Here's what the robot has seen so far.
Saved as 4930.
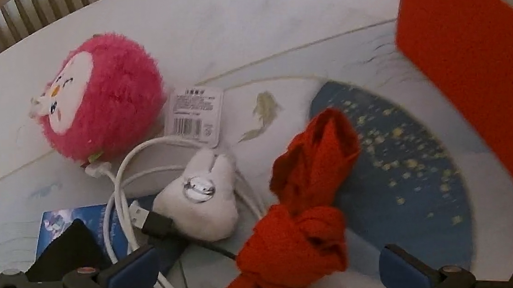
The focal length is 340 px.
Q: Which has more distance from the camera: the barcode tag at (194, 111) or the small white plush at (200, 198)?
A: The barcode tag.
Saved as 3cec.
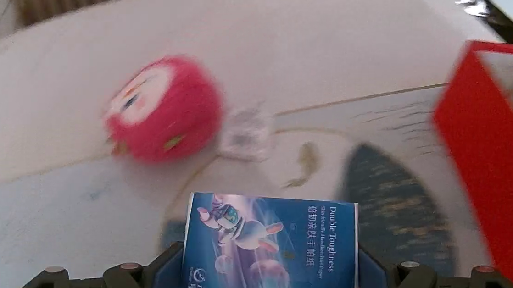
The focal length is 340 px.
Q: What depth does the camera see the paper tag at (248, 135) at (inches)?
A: Around 11.9 inches.
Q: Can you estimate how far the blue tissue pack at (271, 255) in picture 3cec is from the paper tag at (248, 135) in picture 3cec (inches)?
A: Around 7.2 inches.
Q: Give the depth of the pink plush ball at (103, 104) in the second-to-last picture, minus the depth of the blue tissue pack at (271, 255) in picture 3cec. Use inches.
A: 2.7 inches.
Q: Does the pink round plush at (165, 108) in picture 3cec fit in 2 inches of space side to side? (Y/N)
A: N.
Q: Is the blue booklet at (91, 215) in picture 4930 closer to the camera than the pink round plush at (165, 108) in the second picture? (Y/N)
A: Y.
